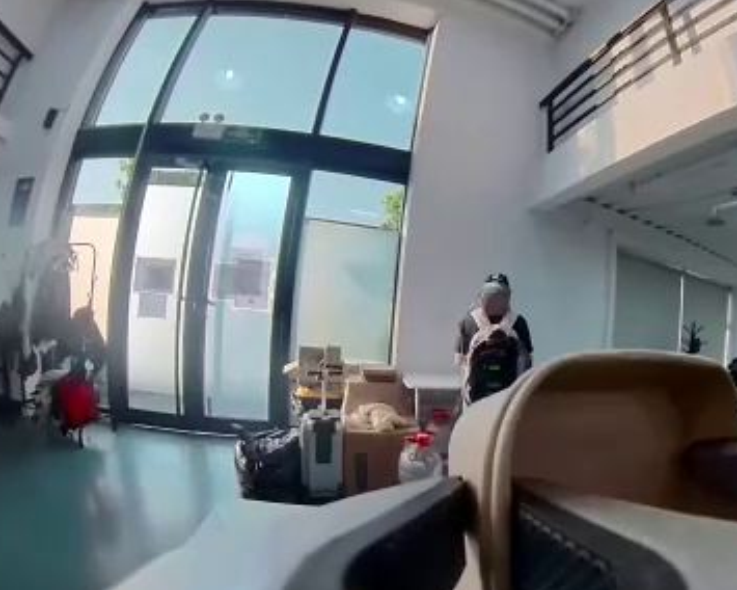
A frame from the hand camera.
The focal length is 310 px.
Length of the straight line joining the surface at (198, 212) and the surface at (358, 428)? 223 centimetres
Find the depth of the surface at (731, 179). 130 centimetres
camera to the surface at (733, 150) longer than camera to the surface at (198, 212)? No
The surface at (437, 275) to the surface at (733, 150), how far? 243 centimetres
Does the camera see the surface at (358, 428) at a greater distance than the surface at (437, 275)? No
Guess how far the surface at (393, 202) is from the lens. 282 centimetres
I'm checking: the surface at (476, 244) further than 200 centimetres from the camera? Yes
